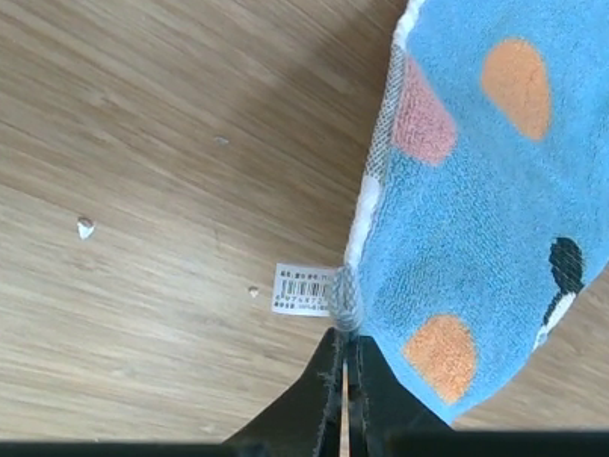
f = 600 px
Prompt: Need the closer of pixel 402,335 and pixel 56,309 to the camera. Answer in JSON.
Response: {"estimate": "pixel 56,309"}

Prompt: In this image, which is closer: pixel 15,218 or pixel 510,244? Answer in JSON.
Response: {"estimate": "pixel 15,218"}

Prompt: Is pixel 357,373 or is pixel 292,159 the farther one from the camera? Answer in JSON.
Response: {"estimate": "pixel 292,159"}

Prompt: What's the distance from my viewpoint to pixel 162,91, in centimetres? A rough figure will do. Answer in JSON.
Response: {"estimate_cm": 19}

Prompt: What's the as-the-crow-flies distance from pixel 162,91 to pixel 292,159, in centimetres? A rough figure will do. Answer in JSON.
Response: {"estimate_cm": 5}

